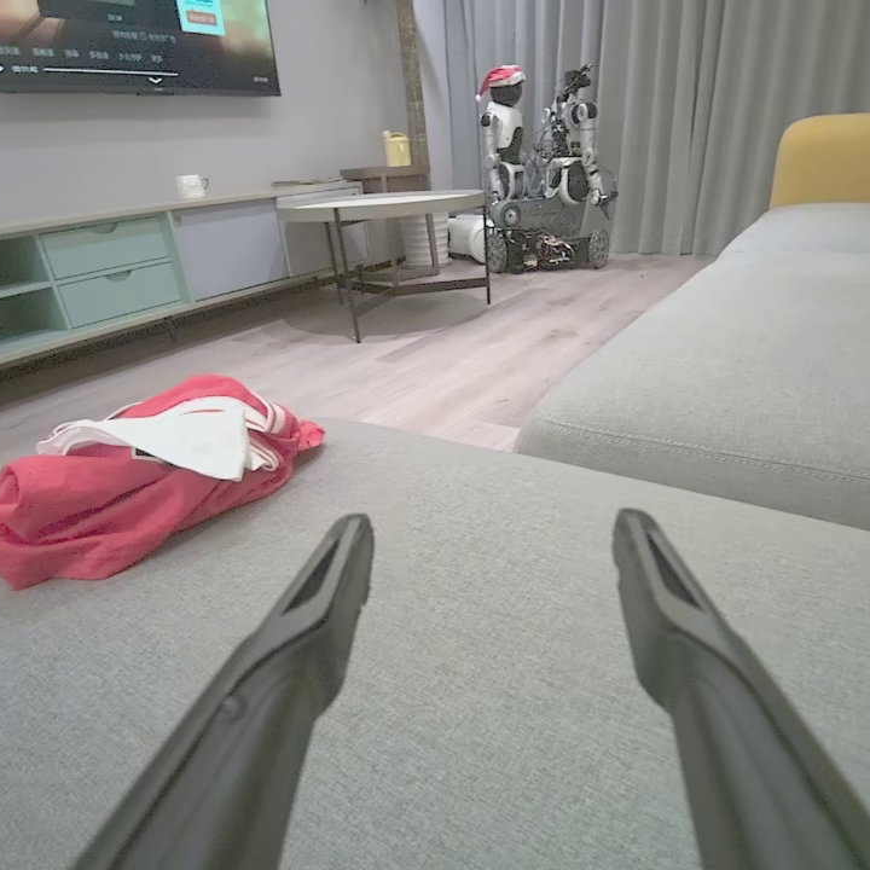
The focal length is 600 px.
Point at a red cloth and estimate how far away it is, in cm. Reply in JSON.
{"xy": [88, 505], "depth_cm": 37.0}
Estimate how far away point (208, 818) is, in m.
0.06
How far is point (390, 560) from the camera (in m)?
0.36
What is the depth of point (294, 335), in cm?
233.3
